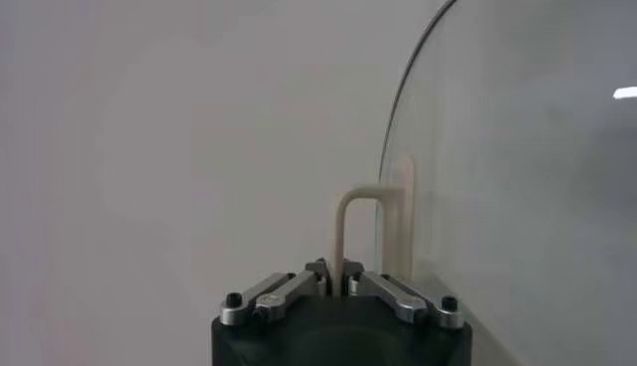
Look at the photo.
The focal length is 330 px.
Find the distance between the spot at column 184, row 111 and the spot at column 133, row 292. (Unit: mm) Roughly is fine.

354

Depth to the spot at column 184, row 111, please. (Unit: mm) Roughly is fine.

558

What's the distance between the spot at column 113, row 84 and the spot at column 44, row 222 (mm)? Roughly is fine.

285

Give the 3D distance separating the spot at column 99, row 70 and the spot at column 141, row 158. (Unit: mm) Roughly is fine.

160

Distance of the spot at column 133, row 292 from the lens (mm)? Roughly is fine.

613

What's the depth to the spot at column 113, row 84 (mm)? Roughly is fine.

549

